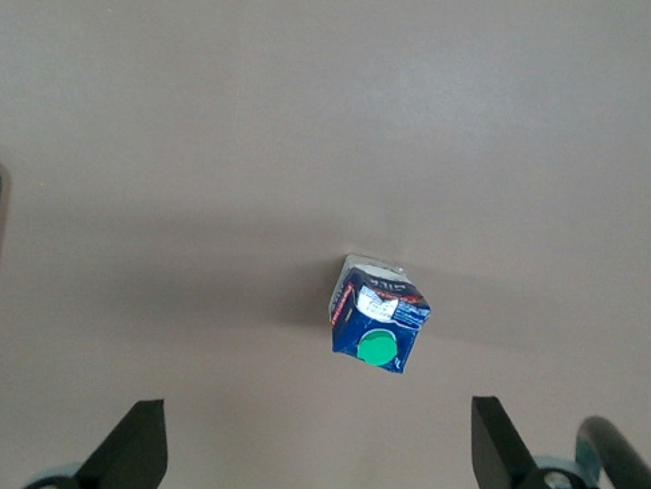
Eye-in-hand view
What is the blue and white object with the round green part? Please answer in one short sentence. It is a carton with a green cap.
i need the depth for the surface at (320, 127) ~614mm
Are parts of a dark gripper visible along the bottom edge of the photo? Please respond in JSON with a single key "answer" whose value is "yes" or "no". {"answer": "yes"}
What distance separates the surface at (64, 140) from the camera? ~634mm
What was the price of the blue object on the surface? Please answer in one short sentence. The price cannot be determined from the photo.
